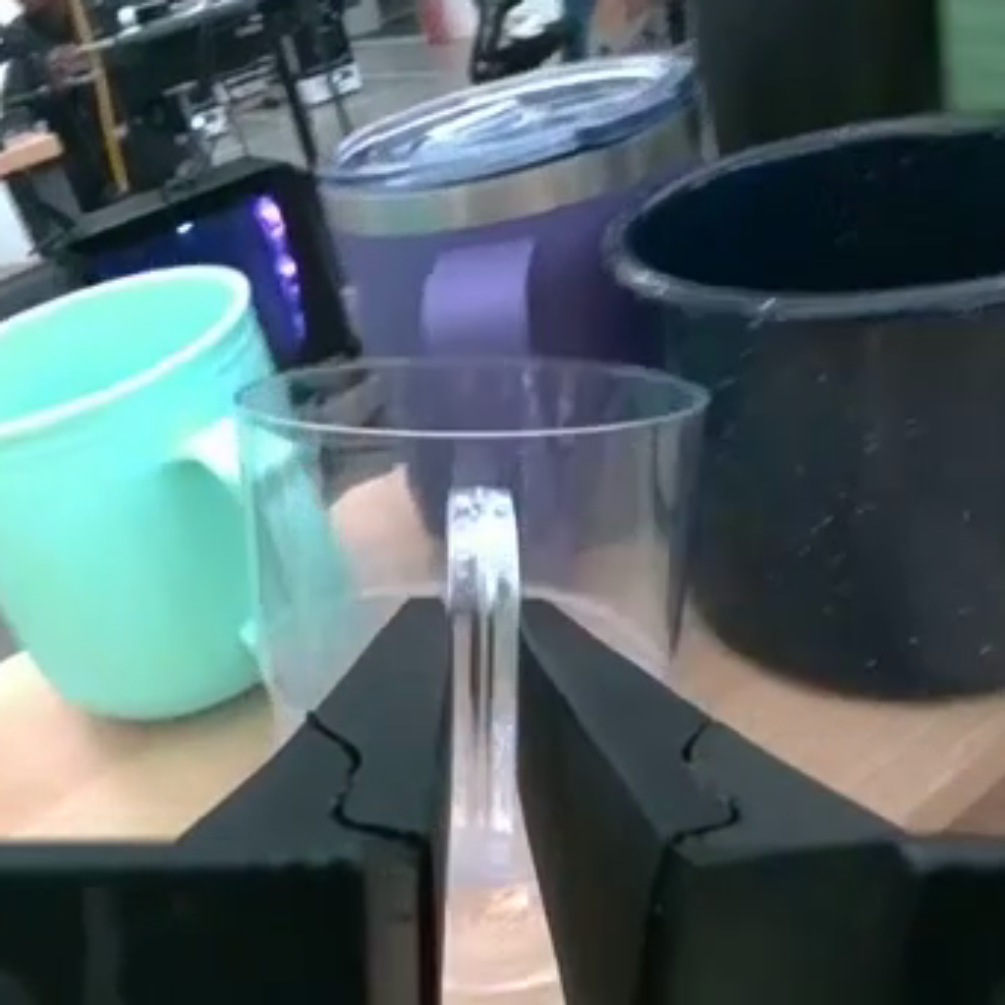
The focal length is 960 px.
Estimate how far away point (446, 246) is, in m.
0.214
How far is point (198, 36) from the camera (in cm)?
257.4
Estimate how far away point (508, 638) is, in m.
0.096
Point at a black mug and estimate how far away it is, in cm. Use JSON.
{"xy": [888, 387], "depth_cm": 14.7}
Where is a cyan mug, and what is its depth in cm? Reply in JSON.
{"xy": [95, 475], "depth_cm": 18.2}
